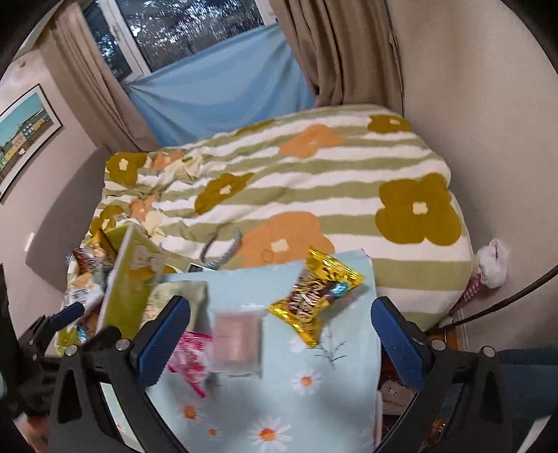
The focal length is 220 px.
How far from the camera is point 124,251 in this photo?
1.026 ft

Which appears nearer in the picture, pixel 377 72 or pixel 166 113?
pixel 377 72

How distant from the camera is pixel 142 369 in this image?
0.183ft

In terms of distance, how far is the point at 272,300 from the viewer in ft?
1.060

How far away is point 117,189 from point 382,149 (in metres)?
1.440

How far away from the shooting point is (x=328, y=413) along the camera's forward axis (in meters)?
0.200

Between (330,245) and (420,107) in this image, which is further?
(420,107)

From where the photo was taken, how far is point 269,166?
0.814 m

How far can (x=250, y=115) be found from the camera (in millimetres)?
1319

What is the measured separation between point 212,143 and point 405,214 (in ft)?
3.302

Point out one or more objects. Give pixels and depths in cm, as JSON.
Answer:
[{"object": "daisy-print counter", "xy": [314, 411], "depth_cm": 20.7}, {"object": "gold foil candy bag", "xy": [315, 296], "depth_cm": 26.1}, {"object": "pale pink wrapped block", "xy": [237, 340], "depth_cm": 26.5}, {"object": "bed", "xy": [314, 195], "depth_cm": 67.8}]

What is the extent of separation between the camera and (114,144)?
1.187 metres

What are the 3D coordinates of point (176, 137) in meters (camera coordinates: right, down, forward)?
(-0.801, -0.770, 1.402)

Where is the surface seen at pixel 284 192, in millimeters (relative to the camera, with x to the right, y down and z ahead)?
(19, -150, 724)

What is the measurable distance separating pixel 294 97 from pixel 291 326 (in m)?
1.408

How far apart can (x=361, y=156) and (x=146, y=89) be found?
150.3 cm

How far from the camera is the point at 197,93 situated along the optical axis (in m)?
1.144

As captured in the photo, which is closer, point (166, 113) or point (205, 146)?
point (205, 146)
